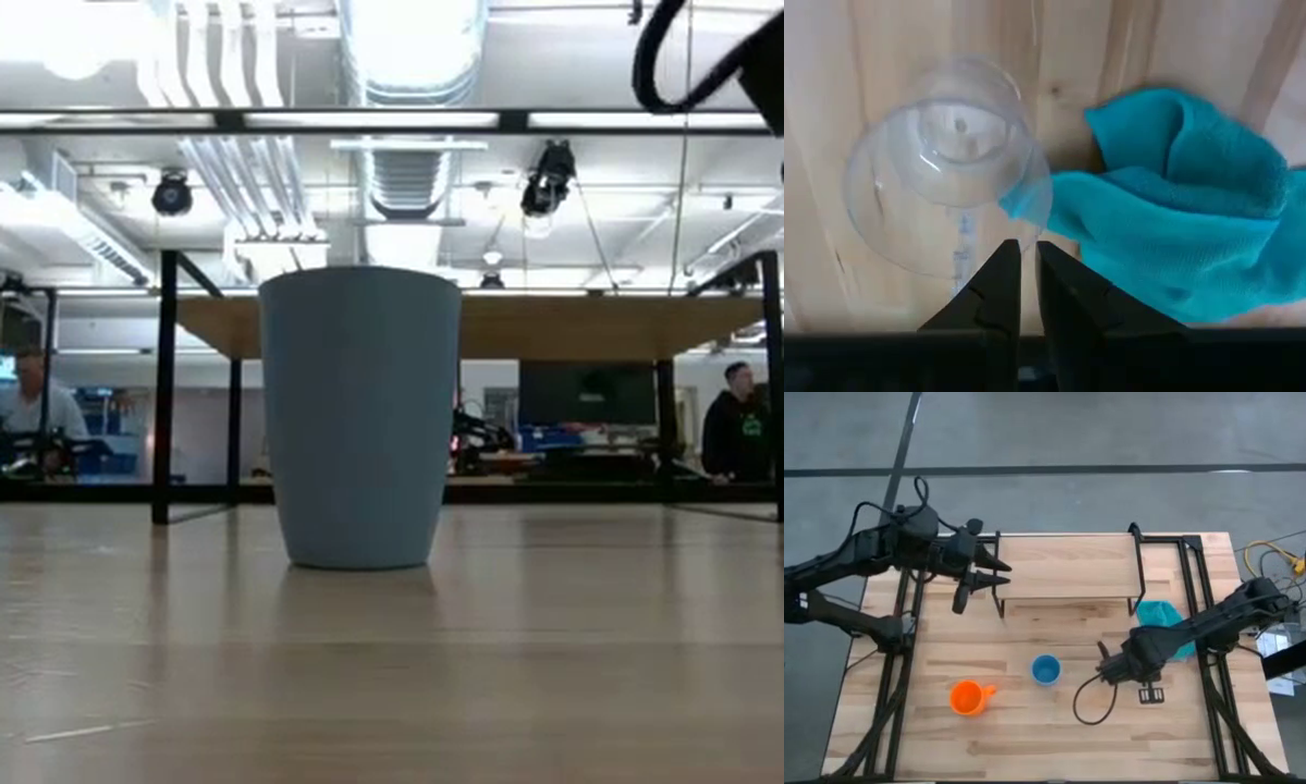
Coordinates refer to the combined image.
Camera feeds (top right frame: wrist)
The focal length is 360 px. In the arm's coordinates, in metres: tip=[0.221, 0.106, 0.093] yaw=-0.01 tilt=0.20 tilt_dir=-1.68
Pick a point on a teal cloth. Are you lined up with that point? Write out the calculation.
Teal cloth: at (1200, 207)
Going straight down, the gripper lands at: (1025, 132)
Offset right in the image ~ 0.089 m
Offset up in the image ~ -0.025 m
Image right, in the arm's axes = (cos(yaw), sin(yaw)) = (cos(-0.01), sin(-0.01)) = (1.000, -0.010)
Image up, in the arm's axes = (-sin(yaw), cos(yaw)) = (0.010, 1.000)
Move = offset right * image right + offset up * image up = 0.089 * (1.000, -0.010) + (-0.025) * (0.010, 1.000) = (0.089, -0.026) m
Target = tip + move = (0.221, 0.106) + (0.089, -0.026) = (0.310, 0.080) m
Distance to move = sqrt(0.089**2 + (-0.026)**2) = 0.093 m
Lined up (within 0.02 m)? 0.093 >= 0.02, so no
